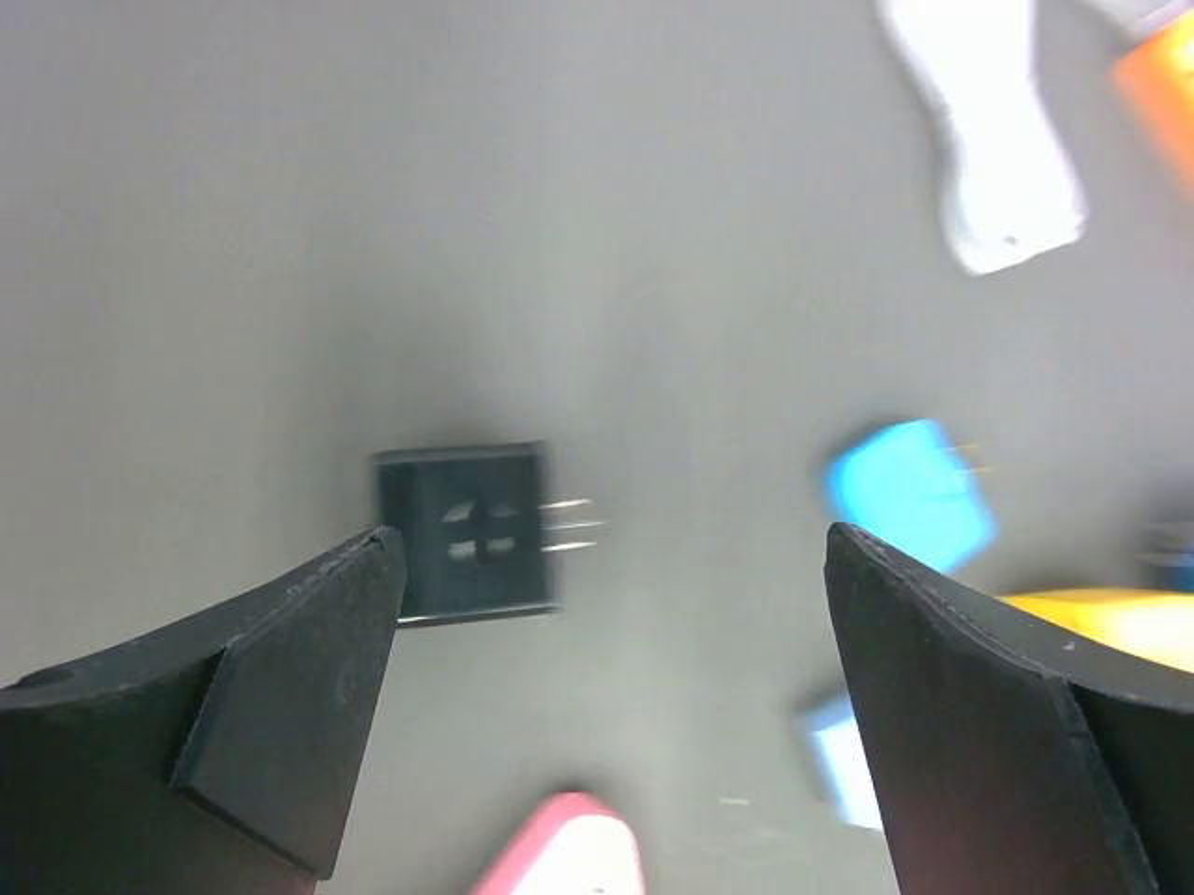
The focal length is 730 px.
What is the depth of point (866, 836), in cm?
32.4
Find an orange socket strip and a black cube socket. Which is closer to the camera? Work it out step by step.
Orange socket strip: at (1153, 75), depth ~ 40.2 cm
Black cube socket: at (467, 504), depth ~ 24.7 cm
Compare the depths: 24.7 < 40.2
Answer: black cube socket
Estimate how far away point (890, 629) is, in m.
0.112
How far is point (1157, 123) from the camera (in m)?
0.414
